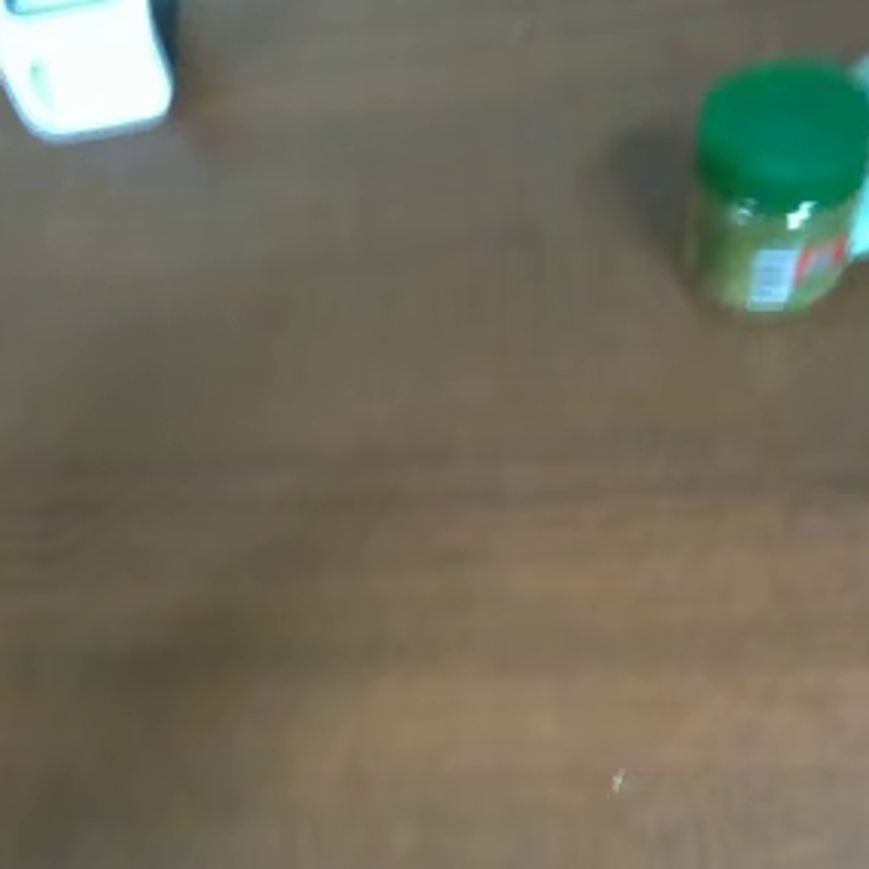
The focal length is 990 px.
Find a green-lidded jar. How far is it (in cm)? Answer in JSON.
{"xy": [788, 126], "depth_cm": 37.0}
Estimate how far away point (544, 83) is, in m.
0.539
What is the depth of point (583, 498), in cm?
39.6
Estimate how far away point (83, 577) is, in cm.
41.3
